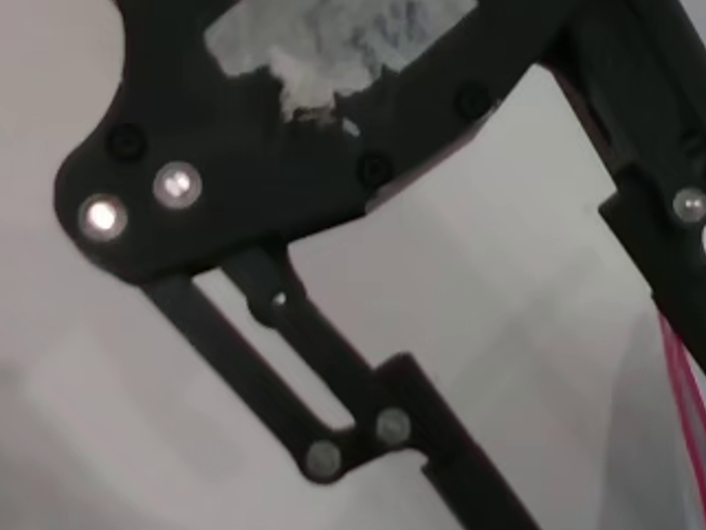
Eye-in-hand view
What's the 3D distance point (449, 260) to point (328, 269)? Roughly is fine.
Straight line: 4 centimetres.
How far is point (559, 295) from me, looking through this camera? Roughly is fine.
Point (559, 295) sits about 43 centimetres away.
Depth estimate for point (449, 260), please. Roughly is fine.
Roughly 42 centimetres.
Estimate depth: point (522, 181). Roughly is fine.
That's 46 centimetres.
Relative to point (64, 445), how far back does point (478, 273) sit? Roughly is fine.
Point (478, 273) is farther by 8 centimetres.
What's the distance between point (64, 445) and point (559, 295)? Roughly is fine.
It's about 17 centimetres.
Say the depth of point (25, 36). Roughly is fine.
Approximately 45 centimetres.
